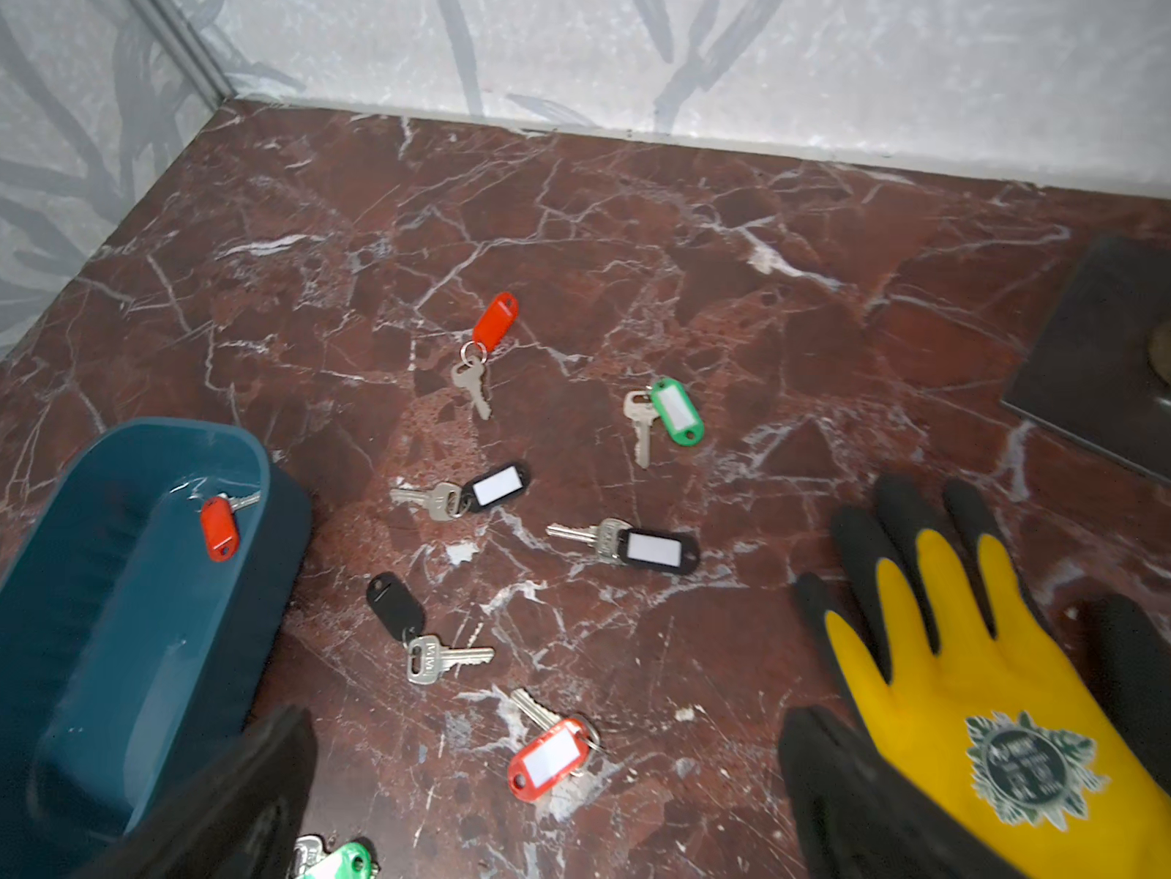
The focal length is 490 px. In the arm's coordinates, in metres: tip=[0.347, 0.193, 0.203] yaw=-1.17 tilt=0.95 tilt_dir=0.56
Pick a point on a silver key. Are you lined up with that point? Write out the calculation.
Silver key: pixel (432, 657)
Going straight down, the gripper lands at: (624, 717)
Error right in the picture ≈ -0.113 m
Error up in the picture ≈ 0.029 m
Picture right, in the arm's axes = (cos(yaw), sin(yaw)) = (cos(-1.17), sin(-1.17)) = (0.390, -0.921)
Picture up, in the arm's axes = (-sin(yaw), cos(yaw)) = (0.921, 0.390)
Move = error right × picture right + error up × picture up = -0.113 × (0.390, -0.921) + 0.029 × (0.921, 0.390) = (-0.017, 0.115) m
Target = tip + move = (0.347, 0.193) + (-0.017, 0.115) = (0.330, 0.308) m
Distance to move = √((-0.017)² + 0.115²) = 0.116 m
Lined up (within 0.02 m)? 0.116 ≥ 0.02, so no
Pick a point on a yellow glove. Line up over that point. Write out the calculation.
Yellow glove: pixel (983, 718)
Going straight down, the gripper lands at: (624, 717)
Error right in the picture ≈ 0.157 m
Error up in the picture ≈ 0.000 m
Picture right, in the arm's axes = (cos(yaw), sin(yaw)) = (cos(-1.17), sin(-1.17)) = (0.390, -0.921)
Picture up, in the arm's axes = (-sin(yaw), cos(yaw)) = (0.921, 0.390)
Move = error right × picture right + error up × picture up = 0.157 × (0.390, -0.921) + 0.000 × (0.921, 0.390) = (0.061, -0.145) m
Target = tip + move = (0.347, 0.193) + (0.061, -0.145) = (0.408, 0.048) m
Distance to move = √(0.061² + (-0.145)²) = 0.157 m
Lined up to begin with (within 0.02 m)? 0.157 ≥ 0.02, so no
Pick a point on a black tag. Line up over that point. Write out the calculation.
Black tag: pixel (393, 602)
Going straight down, the gripper lands at: (624, 717)
Error right in the picture ≈ -0.141 m
Error up in the picture ≈ 0.059 m
Picture right, in the arm's axes = (cos(yaw), sin(yaw)) = (cos(-1.17), sin(-1.17)) = (0.390, -0.921)
Picture up, in the arm's axes = (-sin(yaw), cos(yaw)) = (0.921, 0.390)
Move = error right × picture right + error up × picture up = -0.141 × (0.390, -0.921) + 0.059 × (0.921, 0.390) = (-0.001, 0.153) m
Target = tip + move = (0.347, 0.193) + (-0.001, 0.153) = (0.346, 0.346) m
Distance to move = √((-0.001)² + 0.153²) = 0.153 m
Lined up to begin with (within 0.02 m)? 0.153 ≥ 0.02, so no
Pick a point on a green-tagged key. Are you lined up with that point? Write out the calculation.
Green-tagged key: pixel (671, 401)
Going straight down, the gripper lands at: (624, 717)
Error right in the picture ≈ 0.044 m
Error up in the picture ≈ 0.176 m
Picture right, in the arm's axes = (cos(yaw), sin(yaw)) = (cos(-1.17), sin(-1.17)) = (0.390, -0.921)
Picture up, in the arm's axes = (-sin(yaw), cos(yaw)) = (0.921, 0.390)
Move = error right × picture right + error up × picture up = 0.044 × (0.390, -0.921) + 0.176 × (0.921, 0.390) = (0.179, 0.028) m
Target = tip + move = (0.347, 0.193) + (0.179, 0.028) = (0.526, 0.221) m
Distance to move = √(0.179² + 0.028²) = 0.181 m
Lined up (within 0.02 m)? 0.181 ≥ 0.02, so no
